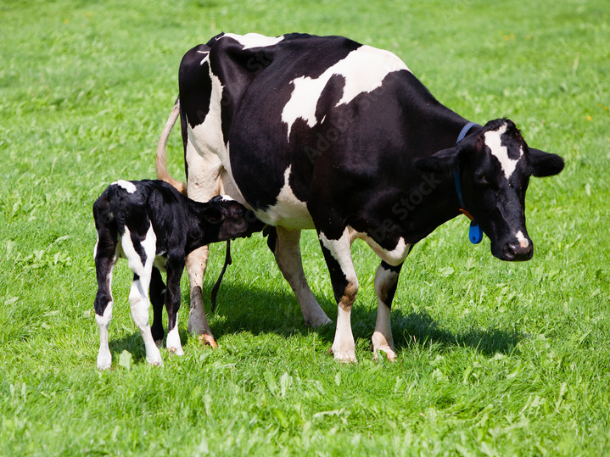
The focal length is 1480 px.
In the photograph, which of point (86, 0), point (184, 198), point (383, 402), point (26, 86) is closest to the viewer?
point (383, 402)

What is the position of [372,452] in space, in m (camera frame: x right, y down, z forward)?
(0.41, 1.36, 8.97)

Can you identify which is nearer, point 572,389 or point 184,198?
point 572,389

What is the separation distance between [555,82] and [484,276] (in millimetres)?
15086

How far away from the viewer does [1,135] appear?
22.1 meters

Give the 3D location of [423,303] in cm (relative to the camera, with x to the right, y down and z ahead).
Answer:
(114, 71, 1413)

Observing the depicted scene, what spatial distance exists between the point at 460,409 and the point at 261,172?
3139 millimetres

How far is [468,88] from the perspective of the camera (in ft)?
92.6

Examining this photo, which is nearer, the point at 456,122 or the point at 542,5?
the point at 456,122

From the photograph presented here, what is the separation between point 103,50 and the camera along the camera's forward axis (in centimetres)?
3231

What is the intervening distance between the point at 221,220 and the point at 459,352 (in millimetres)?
2432

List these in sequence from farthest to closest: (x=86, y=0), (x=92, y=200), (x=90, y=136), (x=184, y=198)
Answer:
(x=86, y=0) > (x=90, y=136) > (x=92, y=200) > (x=184, y=198)

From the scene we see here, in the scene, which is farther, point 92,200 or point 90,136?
point 90,136

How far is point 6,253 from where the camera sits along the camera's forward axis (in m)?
15.1

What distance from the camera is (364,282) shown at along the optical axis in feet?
49.5

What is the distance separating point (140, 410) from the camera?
9.85 metres

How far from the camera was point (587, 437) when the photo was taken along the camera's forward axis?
9362mm

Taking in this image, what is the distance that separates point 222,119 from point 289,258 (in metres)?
1.53

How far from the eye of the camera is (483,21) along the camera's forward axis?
4089 cm

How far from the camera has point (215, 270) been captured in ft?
51.2

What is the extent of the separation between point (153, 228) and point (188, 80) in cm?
343

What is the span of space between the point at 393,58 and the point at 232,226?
2131mm

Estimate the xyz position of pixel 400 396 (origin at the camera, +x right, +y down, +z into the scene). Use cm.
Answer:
(67, 119, 1045)
